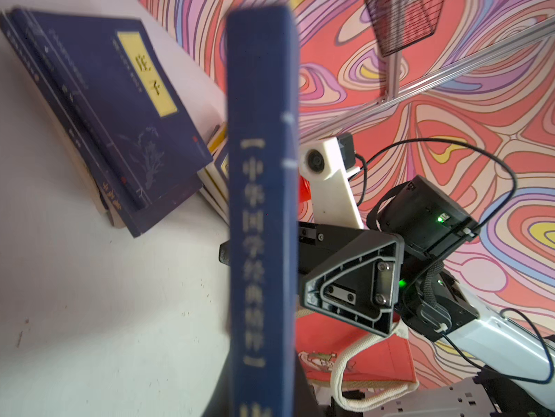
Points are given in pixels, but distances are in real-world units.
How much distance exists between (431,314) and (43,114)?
0.449 m

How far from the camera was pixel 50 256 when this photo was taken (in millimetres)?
186

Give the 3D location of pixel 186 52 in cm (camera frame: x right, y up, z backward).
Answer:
(-20.4, 32.5, -49.8)

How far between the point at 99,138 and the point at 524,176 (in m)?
0.973

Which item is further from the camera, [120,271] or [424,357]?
[424,357]

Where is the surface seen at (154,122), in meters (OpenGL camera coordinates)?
(-0.151, 0.098, -0.271)

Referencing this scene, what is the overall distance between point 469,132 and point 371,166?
28.3 cm

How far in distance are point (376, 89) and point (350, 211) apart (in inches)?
30.20

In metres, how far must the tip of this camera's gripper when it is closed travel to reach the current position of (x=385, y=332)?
0.119

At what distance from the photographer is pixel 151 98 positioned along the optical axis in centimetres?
27.3

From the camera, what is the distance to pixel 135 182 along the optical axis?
234 millimetres

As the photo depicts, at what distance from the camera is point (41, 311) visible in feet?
0.564

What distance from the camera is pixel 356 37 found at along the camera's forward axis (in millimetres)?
635

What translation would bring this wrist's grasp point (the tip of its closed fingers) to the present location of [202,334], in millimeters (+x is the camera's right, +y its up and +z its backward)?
(-99, -118, -229)

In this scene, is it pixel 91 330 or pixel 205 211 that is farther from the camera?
pixel 205 211

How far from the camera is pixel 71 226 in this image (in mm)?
207

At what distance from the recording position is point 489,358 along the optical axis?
31.7cm

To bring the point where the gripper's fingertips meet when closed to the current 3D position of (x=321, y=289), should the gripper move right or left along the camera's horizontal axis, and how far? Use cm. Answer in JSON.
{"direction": "right", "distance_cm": 3.5}

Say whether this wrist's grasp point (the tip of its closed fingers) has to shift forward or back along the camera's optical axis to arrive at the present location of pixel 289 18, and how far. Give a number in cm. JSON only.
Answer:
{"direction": "back", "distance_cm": 5.6}

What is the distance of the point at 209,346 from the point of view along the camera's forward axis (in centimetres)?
33.1

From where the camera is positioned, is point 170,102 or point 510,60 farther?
point 510,60

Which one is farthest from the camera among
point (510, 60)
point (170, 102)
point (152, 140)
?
point (510, 60)

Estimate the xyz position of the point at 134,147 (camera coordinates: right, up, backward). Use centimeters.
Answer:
(-15.8, 6.3, -24.2)

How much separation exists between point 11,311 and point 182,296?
17.2 centimetres

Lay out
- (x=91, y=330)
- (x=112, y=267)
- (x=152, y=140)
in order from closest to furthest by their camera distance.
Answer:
(x=91, y=330) < (x=112, y=267) < (x=152, y=140)

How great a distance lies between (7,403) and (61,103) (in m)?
0.220

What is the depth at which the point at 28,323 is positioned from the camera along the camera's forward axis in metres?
0.163
